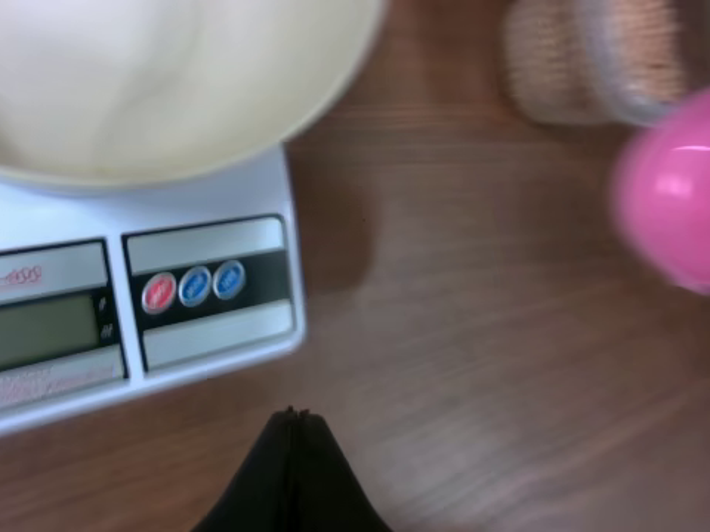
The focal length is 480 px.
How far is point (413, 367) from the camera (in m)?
0.266
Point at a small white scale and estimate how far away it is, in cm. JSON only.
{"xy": [46, 303], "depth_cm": 16.6}
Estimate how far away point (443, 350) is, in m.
0.277
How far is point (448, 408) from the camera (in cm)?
27.7
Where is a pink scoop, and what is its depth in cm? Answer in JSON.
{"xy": [694, 192], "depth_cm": 18.1}
